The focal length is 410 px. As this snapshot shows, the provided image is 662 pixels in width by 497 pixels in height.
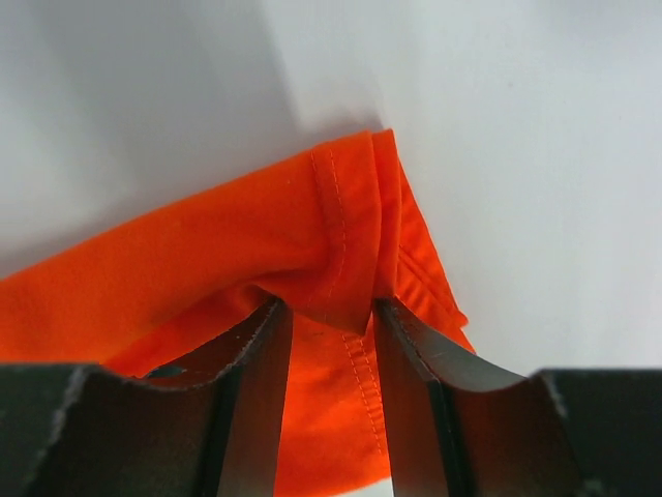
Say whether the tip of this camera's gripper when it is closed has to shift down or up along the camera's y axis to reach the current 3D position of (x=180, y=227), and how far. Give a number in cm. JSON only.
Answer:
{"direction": "up", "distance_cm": 2.4}

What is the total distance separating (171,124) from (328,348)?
0.097m

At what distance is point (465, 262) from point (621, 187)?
0.244 feet

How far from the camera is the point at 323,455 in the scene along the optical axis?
17.7 cm

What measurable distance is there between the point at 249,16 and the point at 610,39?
12.4 cm

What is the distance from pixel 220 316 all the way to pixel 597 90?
161 millimetres

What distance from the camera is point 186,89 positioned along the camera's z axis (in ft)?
0.382

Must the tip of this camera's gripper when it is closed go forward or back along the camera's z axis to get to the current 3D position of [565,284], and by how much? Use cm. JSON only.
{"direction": "forward", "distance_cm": 3.9}

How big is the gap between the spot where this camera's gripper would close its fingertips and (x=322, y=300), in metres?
0.006

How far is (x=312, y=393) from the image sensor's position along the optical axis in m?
0.167

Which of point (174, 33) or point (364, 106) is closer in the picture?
point (174, 33)

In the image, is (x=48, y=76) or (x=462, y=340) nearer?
(x=48, y=76)

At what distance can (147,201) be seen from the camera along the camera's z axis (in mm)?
128

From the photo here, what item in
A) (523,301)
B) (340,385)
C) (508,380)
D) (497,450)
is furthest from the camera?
(523,301)

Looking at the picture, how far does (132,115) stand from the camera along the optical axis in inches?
4.58

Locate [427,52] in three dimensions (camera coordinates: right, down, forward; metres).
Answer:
(0.029, -0.063, 0.128)

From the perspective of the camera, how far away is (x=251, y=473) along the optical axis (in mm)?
83

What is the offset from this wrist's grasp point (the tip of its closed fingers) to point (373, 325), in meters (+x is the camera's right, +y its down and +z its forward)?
(0.016, 0.011, 0.003)

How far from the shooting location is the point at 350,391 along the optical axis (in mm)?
169

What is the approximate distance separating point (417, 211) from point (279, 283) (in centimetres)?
5.6

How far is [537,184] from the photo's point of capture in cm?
16.0

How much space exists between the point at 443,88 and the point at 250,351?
0.104 meters

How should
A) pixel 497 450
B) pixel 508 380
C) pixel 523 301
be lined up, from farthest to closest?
pixel 523 301 → pixel 508 380 → pixel 497 450

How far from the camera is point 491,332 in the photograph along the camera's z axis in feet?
0.630

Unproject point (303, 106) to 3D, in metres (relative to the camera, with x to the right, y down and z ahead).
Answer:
(-0.010, -0.045, 0.126)

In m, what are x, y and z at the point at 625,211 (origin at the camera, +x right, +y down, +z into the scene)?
(0.128, -0.017, 0.177)
